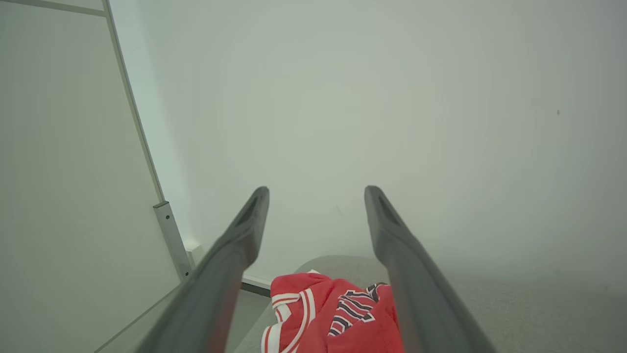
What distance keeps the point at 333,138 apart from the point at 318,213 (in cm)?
20.2

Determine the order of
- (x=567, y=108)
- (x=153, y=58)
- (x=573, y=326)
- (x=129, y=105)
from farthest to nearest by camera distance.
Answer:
(x=153, y=58) → (x=129, y=105) → (x=567, y=108) → (x=573, y=326)

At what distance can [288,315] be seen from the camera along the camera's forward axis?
0.314 metres

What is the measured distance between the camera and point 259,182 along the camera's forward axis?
683mm

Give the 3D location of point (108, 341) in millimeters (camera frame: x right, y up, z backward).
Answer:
(-579, -438, -641)

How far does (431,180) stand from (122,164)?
0.797m

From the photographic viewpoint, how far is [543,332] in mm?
271

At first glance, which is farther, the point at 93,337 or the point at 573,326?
the point at 93,337

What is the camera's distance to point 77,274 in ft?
1.868

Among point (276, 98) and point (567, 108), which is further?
point (276, 98)

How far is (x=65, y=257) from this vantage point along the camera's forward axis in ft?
1.794

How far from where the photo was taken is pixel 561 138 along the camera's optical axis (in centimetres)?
38.8

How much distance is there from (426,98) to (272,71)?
1.153 ft

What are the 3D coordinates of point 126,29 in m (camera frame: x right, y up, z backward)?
(-0.518, 0.438, -0.637)

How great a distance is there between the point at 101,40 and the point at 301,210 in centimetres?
68.2

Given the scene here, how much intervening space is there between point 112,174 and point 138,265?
0.284m

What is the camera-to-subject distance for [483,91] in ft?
1.364

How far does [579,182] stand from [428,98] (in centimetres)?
29.9

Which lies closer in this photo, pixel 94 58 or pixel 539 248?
pixel 539 248

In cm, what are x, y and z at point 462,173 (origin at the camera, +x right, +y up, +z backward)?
(29.4, 2.6, -46.6)

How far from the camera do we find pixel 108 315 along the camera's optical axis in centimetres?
63.8

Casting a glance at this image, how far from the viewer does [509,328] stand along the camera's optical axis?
11.11 inches

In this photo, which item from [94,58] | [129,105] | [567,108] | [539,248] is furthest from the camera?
[129,105]
